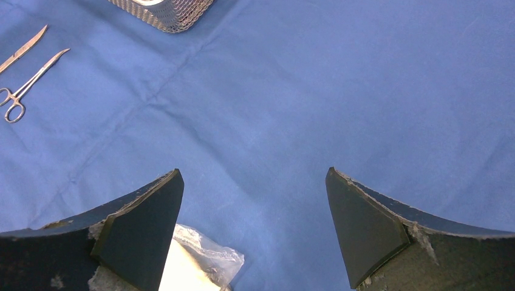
The depth of the pointed tweezers is 38 centimetres.
The approach depth from the fingertips to the cloth located at (299, 87) is about 16 centimetres.
The left/right gap between the gripper fingers and the cloth located at (299, 87) measures 5 centimetres to the right.
Relative to my fingers, the pointed tweezers is on my left.
